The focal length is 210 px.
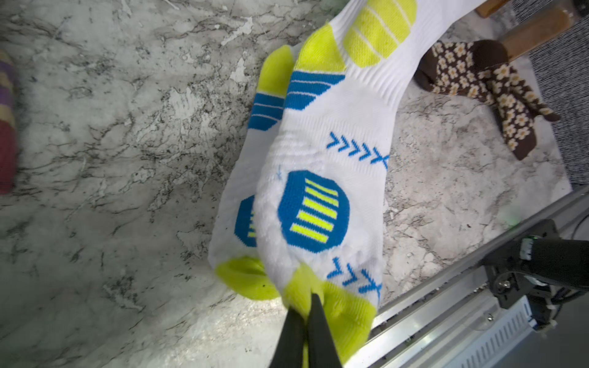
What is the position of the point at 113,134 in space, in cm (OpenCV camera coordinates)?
(-15.0, -4.0, 16.4)

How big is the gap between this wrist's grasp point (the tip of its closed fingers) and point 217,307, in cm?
11.3

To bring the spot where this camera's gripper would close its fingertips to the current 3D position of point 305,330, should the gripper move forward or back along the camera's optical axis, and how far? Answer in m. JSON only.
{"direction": "back", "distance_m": 0.024}

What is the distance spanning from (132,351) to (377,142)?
0.793 ft

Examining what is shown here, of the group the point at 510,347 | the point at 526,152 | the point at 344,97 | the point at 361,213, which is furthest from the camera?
the point at 526,152

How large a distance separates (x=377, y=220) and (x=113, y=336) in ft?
0.683

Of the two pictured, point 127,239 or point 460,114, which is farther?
point 460,114

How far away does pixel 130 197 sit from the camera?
0.532 ft

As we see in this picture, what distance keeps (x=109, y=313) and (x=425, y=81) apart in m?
0.420

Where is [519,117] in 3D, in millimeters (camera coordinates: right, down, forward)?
(370, -112, 349)

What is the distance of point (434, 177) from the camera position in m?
0.286

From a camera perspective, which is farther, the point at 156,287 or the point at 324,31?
the point at 324,31

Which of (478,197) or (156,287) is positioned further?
(478,197)

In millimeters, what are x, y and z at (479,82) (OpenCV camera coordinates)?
(291, -161, 335)

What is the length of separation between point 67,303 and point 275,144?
0.177 meters

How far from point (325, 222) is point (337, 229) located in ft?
0.035

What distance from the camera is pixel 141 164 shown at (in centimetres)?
16.8

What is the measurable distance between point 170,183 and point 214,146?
47 millimetres

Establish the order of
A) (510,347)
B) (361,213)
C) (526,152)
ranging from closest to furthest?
(361,213), (510,347), (526,152)

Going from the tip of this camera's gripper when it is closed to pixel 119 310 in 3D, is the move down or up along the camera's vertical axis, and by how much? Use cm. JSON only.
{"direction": "down", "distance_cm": 3.4}

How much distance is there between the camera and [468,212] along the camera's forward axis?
0.987ft

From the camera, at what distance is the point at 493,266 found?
0.952ft

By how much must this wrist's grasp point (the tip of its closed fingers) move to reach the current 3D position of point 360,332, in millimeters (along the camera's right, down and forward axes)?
(30, 17, 7)

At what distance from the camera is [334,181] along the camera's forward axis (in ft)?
0.502

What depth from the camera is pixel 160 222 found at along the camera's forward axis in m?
0.167

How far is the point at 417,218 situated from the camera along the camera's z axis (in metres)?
0.264

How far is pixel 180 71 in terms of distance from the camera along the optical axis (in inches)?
7.39
